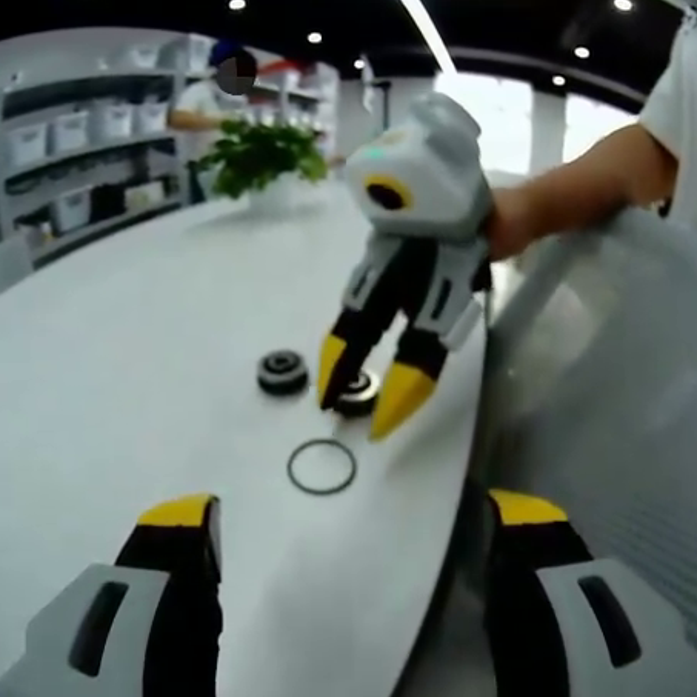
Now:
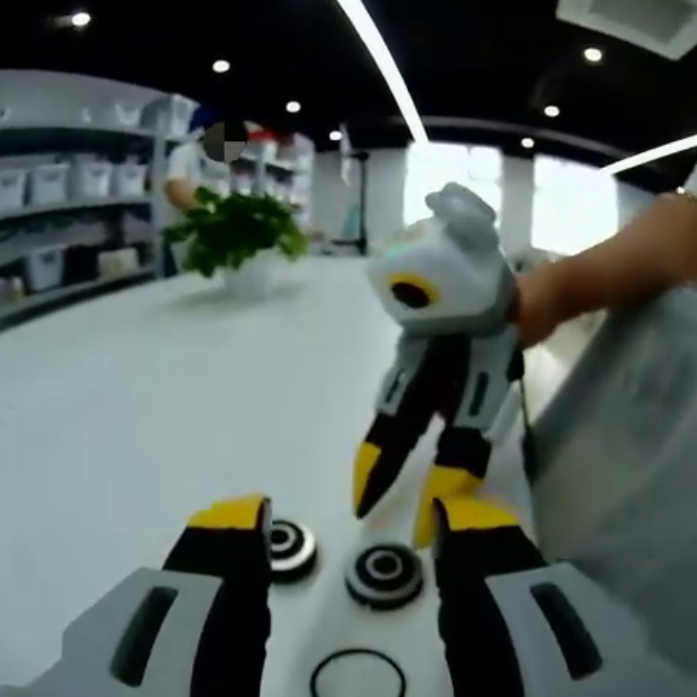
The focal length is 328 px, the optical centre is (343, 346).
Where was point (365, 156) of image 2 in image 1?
[388, 85]
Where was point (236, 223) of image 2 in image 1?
[260, 151]
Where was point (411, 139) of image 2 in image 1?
[438, 69]
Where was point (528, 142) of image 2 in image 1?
[559, 80]
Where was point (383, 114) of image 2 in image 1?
[409, 43]
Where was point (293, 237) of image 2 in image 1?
[313, 161]
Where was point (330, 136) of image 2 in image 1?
[354, 64]
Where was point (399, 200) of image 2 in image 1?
hidden
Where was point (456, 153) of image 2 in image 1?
[485, 85]
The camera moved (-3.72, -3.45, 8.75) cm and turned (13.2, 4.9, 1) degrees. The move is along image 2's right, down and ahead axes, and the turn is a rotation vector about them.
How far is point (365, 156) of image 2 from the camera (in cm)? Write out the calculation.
Match in image 1: (388, 85)
Lens distortion: too large to triangulate
Depth by eye ≈ 195.1 cm
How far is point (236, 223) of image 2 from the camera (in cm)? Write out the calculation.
Match in image 1: (260, 151)
Lens distortion: too large to triangulate
Depth by eye ≈ 71.2 cm
